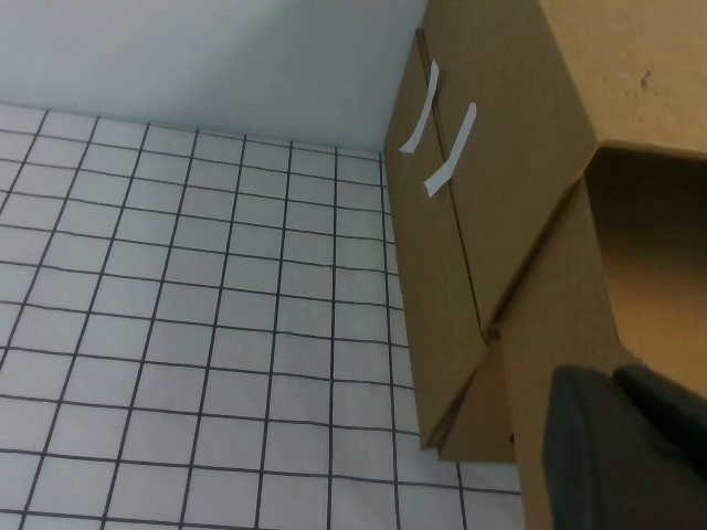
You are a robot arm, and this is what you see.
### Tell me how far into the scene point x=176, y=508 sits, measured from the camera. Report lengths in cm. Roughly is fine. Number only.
43

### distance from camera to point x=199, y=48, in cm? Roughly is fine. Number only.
61

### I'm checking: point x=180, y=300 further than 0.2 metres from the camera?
yes

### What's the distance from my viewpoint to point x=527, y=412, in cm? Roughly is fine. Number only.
33

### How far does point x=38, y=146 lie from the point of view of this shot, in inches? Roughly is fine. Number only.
25

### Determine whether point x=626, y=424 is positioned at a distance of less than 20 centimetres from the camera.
yes

